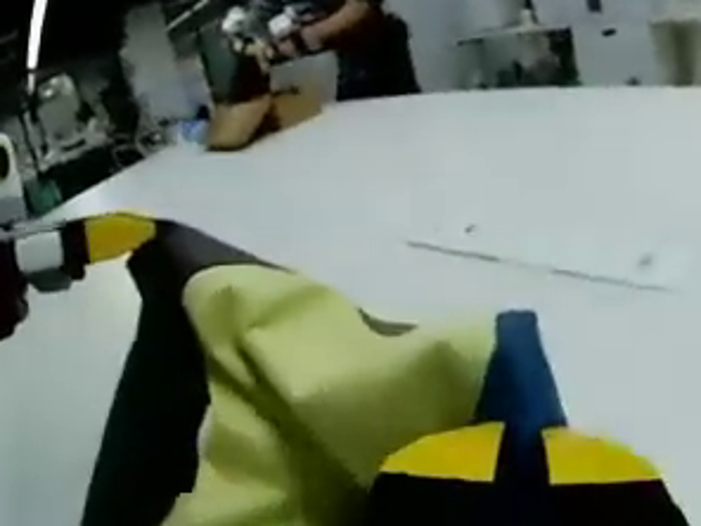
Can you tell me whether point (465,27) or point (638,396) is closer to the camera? Point (638,396).
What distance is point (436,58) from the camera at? Roughly 271.8 cm.
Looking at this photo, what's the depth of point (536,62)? Roughly 273.7 cm.
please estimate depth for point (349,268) Roughly 53.5 cm.
